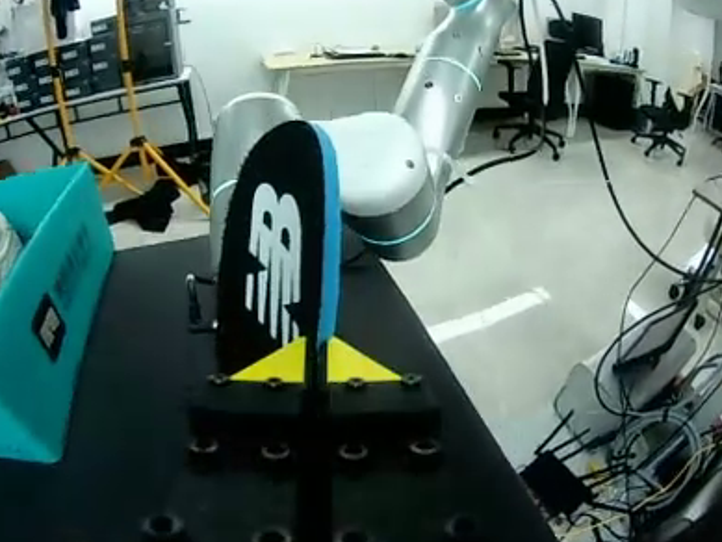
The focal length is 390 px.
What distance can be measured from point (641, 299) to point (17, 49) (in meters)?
4.34

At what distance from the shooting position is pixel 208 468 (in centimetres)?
6.7

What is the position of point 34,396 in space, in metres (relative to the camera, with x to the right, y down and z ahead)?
(-0.290, 0.135, 0.255)

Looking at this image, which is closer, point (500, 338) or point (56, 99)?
point (500, 338)

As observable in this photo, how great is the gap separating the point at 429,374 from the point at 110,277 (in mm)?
464

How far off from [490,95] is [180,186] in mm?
2746

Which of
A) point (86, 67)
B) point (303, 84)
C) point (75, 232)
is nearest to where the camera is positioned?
point (75, 232)

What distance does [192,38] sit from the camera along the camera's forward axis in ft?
7.26

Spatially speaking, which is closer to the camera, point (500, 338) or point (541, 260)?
point (500, 338)

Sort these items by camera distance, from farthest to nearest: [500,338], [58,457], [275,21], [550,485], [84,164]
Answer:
[275,21] > [500,338] > [550,485] > [84,164] > [58,457]

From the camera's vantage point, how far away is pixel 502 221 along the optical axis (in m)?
2.13

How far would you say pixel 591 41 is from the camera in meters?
3.26

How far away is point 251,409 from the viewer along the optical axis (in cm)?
7.9

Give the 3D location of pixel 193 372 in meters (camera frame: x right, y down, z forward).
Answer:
(-0.175, 0.116, 0.388)

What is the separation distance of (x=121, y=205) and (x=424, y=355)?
2304 mm

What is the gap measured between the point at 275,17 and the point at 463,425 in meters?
2.87

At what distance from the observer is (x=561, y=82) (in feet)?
9.14

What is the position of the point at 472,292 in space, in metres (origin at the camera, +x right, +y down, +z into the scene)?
(0.491, 0.104, 1.685)

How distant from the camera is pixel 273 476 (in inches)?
2.72

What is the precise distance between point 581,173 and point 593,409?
7.950 feet

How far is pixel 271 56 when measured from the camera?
8.054 feet

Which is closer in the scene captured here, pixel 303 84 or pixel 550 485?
pixel 550 485

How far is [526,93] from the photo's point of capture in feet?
9.36
